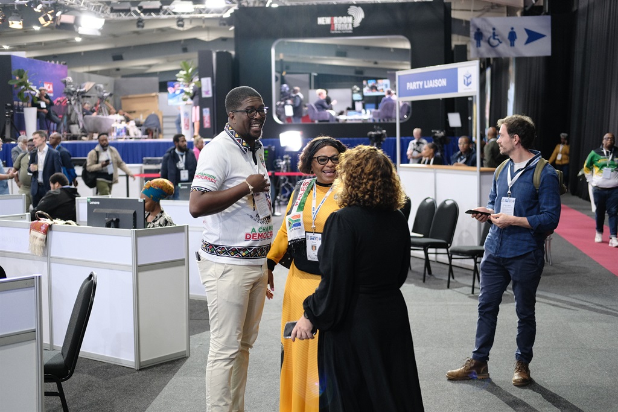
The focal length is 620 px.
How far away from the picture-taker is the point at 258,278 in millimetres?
2695

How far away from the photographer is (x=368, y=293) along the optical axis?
6.59ft

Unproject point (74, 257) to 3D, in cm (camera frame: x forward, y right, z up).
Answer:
(411, -155, -34)

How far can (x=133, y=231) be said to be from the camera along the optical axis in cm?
385

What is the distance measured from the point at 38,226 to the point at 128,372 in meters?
1.18

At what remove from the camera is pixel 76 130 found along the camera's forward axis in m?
16.9

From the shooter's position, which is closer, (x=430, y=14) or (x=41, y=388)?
(x=41, y=388)

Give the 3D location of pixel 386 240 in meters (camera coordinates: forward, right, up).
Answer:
(2.00, 0.25, -0.11)

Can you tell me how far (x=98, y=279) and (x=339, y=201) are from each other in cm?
248

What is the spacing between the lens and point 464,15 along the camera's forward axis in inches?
843

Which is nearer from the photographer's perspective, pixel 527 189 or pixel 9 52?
pixel 527 189

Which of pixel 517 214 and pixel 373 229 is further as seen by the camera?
pixel 517 214

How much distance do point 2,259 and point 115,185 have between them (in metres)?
7.76

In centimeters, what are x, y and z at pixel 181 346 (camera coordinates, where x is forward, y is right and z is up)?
(419, -85, -95)

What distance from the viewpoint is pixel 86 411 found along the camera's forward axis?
10.8 ft

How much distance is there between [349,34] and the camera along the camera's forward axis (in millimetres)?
14531

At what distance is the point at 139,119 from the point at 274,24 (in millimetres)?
9114

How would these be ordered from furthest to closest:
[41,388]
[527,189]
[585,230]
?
1. [585,230]
2. [527,189]
3. [41,388]

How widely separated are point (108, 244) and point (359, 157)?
244cm

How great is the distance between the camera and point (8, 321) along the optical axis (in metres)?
2.52

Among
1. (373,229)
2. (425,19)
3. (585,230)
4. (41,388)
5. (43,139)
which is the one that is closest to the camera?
(373,229)

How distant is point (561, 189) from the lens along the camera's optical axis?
12.5 ft

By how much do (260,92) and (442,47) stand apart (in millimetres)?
4354
